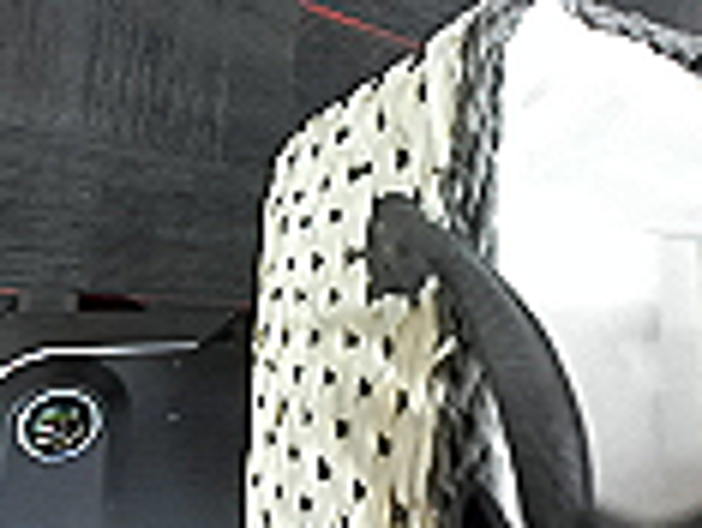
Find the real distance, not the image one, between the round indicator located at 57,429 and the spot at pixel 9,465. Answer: 3.7 centimeters
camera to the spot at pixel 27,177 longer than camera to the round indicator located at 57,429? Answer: yes
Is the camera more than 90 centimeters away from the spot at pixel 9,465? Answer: no
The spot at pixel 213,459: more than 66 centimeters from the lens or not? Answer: no
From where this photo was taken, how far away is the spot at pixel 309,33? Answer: 80.2 centimeters
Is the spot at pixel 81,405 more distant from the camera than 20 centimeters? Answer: yes
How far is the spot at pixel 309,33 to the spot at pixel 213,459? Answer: 60.5 centimeters
